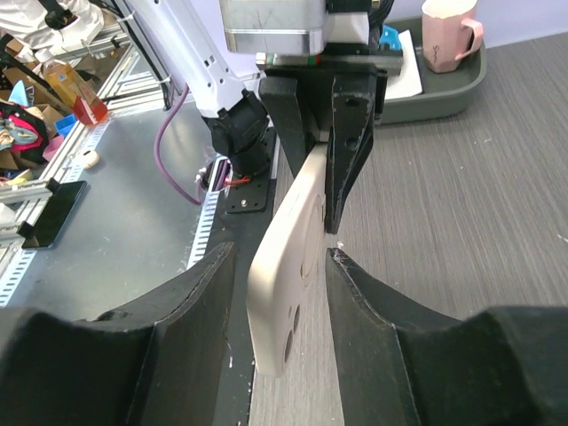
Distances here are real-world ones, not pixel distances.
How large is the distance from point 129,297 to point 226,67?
1.202 feet

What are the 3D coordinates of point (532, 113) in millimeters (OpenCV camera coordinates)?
(380, -153, 530)

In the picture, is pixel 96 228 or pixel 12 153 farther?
pixel 12 153

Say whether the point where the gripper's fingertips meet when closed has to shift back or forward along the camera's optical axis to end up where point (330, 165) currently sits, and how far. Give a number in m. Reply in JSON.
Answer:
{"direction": "forward", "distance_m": 0.077}

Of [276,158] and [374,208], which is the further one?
[276,158]

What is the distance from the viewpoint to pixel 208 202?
60.1cm

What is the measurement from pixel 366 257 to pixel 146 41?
26.06 inches

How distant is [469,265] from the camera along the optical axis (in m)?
0.418

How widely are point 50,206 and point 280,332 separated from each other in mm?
736

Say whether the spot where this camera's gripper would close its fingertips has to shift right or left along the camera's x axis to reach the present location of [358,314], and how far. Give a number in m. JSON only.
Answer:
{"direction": "right", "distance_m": 0.021}

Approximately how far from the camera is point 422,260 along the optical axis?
17.24 inches

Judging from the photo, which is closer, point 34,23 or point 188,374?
point 188,374

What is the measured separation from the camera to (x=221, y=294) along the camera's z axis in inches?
4.74

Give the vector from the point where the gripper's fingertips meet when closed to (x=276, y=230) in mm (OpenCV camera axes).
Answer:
(-1, -10, 8)

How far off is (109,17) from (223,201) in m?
1.119

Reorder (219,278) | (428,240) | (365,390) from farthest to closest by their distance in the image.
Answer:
(428,240)
(219,278)
(365,390)

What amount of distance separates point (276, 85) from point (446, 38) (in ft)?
1.708

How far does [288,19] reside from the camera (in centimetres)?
13.1

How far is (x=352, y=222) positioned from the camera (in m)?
0.500

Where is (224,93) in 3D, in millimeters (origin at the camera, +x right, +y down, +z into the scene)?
(-84, -164, 477)

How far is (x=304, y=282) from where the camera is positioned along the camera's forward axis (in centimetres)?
19.6

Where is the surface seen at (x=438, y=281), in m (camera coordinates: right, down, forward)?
(0.185, 0.083, 0.417)

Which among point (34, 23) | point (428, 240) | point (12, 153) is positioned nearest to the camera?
point (428, 240)

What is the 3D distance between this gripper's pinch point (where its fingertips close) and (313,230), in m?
0.062

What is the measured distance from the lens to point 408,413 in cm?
6.0

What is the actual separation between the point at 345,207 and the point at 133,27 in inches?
23.29

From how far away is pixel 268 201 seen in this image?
0.567 meters
